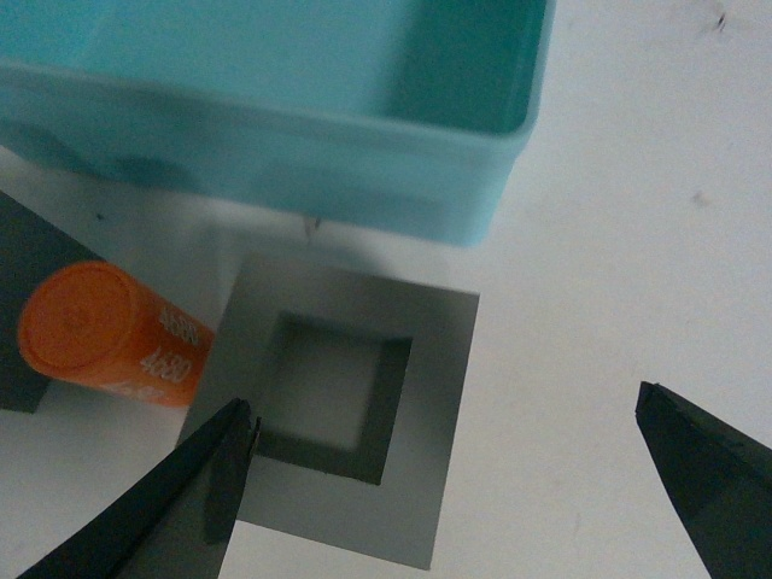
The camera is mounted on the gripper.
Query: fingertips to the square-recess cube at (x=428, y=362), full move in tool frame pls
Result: Right by 0.6 cm, down by 2.7 cm, forward by 4.9 cm
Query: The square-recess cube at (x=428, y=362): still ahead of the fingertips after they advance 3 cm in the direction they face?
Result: Yes
